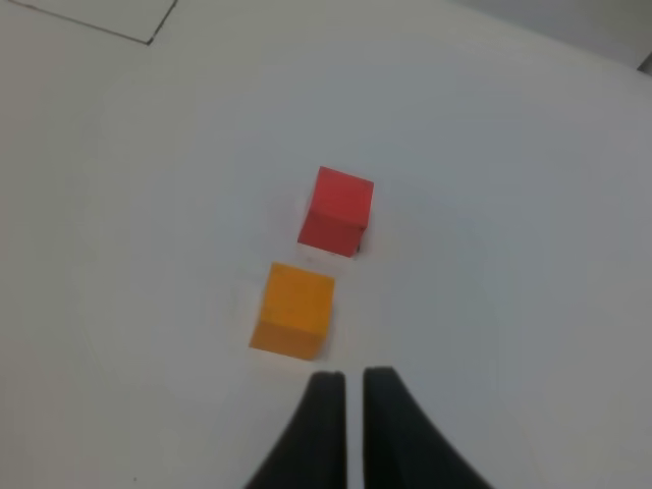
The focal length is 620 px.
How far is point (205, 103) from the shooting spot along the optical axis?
0.485 m

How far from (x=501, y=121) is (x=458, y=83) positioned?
0.185 feet

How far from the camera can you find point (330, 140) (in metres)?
0.499

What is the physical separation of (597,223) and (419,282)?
0.190 meters

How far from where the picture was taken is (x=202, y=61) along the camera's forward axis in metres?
0.510

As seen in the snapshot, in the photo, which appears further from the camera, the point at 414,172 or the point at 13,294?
the point at 414,172

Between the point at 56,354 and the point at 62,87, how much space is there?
21.2cm

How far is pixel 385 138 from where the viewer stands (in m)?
0.518

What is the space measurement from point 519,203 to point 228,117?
0.246m

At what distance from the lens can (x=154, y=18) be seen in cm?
52.4

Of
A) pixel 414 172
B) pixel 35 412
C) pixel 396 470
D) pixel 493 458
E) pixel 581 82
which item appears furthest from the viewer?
pixel 581 82

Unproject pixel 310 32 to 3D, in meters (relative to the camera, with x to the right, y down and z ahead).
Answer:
(-0.017, -0.196, 0.574)

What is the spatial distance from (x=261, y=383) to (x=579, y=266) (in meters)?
0.276

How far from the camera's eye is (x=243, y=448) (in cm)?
34.1

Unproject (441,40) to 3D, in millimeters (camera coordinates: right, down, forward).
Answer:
(113, -205, 625)

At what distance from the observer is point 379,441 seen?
3.57 inches

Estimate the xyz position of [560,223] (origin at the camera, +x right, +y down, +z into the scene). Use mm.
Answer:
(191, -18, 514)

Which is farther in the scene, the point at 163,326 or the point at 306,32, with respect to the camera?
the point at 306,32

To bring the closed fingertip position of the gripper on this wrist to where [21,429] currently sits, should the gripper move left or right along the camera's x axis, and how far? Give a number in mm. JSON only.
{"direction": "left", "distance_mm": 157}

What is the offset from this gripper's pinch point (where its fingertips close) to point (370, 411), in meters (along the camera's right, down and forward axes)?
(0.004, -0.004, -0.021)

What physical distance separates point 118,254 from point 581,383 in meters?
0.318

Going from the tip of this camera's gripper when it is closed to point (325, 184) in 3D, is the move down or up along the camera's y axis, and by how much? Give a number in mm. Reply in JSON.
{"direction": "up", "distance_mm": 70}

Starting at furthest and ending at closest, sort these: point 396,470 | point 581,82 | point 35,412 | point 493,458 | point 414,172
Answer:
point 581,82
point 414,172
point 493,458
point 35,412
point 396,470

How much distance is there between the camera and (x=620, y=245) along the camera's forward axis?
20.44 inches

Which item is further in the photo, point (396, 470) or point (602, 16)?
point (602, 16)

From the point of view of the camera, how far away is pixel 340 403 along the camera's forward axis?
0.102 m

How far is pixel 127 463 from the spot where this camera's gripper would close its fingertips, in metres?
0.240
